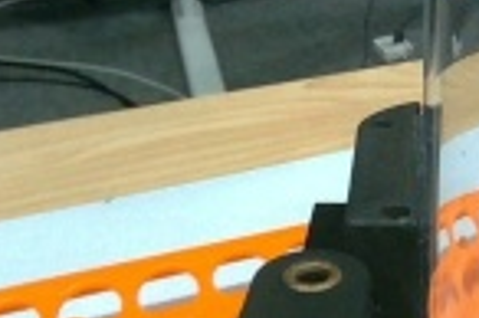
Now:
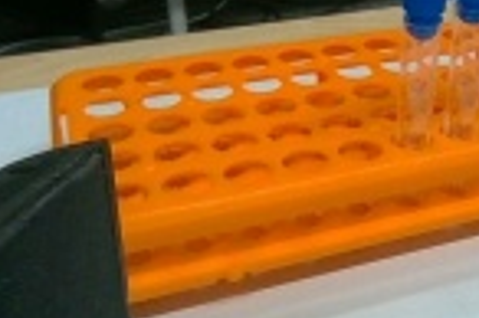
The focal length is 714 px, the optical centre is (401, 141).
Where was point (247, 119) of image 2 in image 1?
out of view
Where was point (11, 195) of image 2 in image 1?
on the gripper
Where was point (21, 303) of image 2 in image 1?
on the gripper
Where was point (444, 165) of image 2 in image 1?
out of view
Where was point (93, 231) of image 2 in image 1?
on the gripper
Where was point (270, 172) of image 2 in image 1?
out of view
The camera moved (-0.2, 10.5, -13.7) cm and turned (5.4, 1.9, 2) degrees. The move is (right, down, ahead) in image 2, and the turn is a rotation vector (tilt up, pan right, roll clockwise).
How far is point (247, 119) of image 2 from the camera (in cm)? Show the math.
Match in image 1: out of view, so can't triangulate
Estimated depth ≈ 30.0 cm
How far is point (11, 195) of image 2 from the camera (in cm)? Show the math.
Match in image 1: it moves with the camera, so can't triangulate
Estimated depth ≈ 7.2 cm
